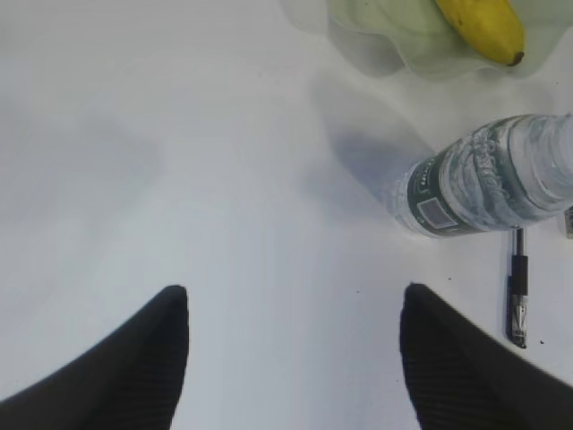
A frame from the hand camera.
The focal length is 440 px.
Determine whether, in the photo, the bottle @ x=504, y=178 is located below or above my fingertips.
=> Above
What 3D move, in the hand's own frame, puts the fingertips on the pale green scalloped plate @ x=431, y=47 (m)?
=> 0.115 to the right, 0.060 up, 0.284 forward
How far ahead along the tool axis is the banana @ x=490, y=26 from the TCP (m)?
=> 0.246
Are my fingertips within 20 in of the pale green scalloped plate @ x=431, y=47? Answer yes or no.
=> Yes
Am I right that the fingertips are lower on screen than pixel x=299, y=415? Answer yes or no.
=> No
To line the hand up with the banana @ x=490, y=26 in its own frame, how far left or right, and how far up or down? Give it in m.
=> 0.144 to the right, 0.075 up
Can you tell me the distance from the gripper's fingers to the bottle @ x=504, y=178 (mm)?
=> 148
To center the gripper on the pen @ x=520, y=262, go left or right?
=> right
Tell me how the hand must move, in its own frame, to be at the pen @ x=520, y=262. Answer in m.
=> 0.174 to the right, 0.091 down, 0.198 forward
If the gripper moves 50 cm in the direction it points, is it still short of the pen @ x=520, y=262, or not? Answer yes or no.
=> No
